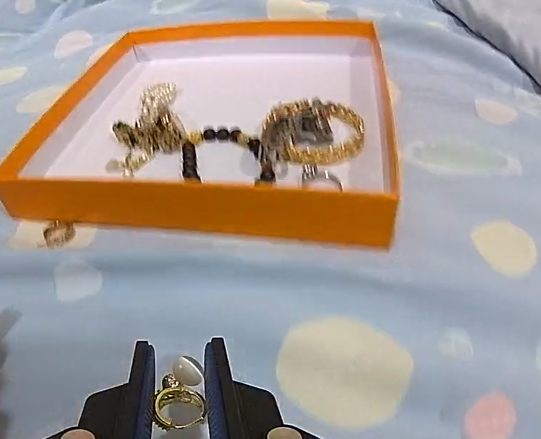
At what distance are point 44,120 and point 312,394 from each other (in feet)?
0.73

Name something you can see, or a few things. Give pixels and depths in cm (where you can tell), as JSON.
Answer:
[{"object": "orange tray", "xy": [199, 211], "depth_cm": 19.1}, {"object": "gold ring", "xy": [178, 399]}, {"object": "bed", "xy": [533, 339], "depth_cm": 14.7}]

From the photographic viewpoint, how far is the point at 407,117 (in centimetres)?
26.2

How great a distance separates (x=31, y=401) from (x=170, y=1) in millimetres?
411

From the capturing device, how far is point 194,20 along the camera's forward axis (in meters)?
0.39

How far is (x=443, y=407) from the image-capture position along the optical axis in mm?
135

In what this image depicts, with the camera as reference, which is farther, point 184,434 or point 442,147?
point 442,147

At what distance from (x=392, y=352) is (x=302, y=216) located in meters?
0.07

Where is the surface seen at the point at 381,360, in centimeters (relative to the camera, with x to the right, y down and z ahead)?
(4.1, 4.9, 14.9)

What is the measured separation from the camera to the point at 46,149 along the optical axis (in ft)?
0.82

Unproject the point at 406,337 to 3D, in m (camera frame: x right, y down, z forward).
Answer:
(0.052, 0.042, 0.155)

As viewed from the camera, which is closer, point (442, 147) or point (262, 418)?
point (262, 418)

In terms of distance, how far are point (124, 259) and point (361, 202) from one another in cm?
10.6

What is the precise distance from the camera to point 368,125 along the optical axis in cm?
25.8

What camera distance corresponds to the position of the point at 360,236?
0.606 feet

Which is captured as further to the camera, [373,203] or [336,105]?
[336,105]

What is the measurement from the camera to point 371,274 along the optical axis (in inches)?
6.86

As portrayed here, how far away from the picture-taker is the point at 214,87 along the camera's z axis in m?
0.31
